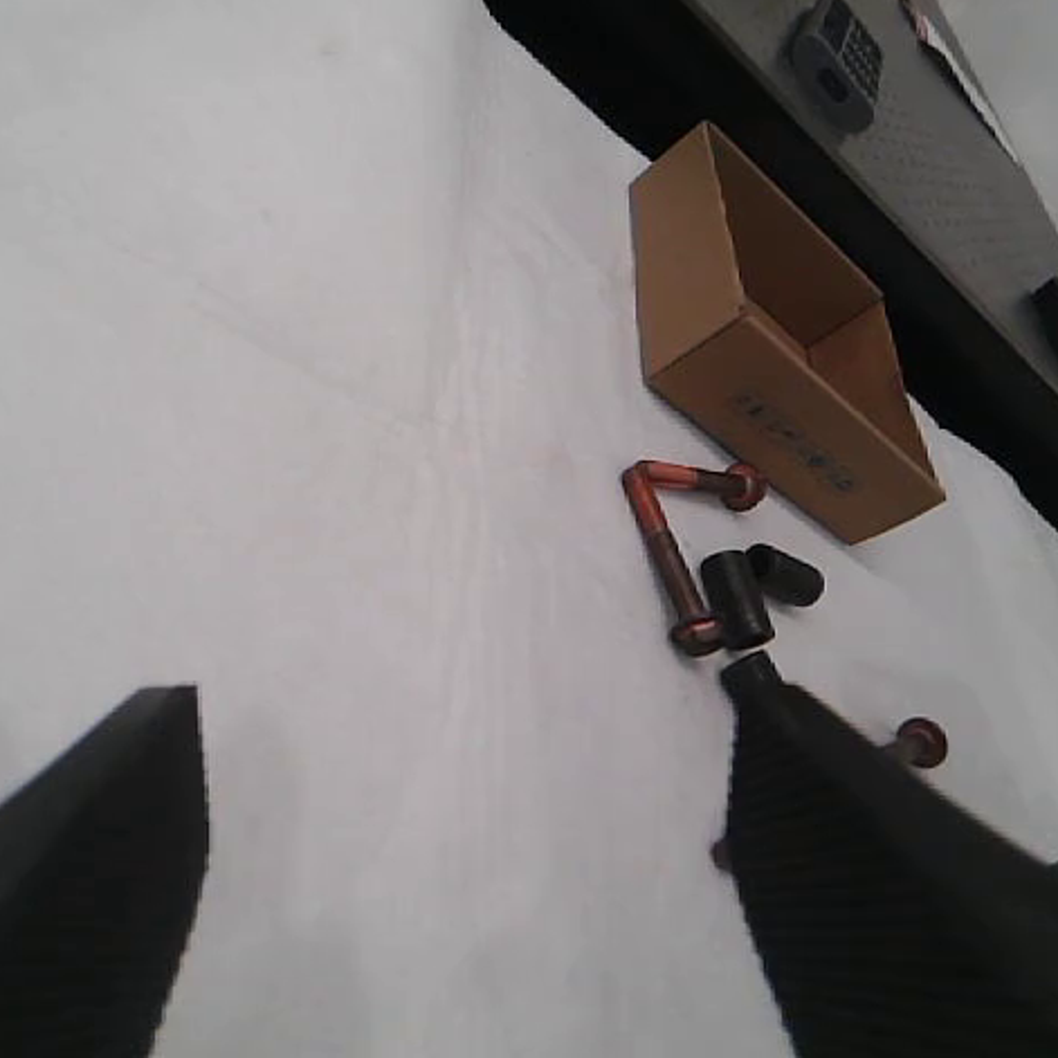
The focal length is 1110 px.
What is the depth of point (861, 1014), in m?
0.088
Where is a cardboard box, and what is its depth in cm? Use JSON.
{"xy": [764, 333], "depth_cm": 44.7}
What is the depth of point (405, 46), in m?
0.472
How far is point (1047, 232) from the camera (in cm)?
114.5
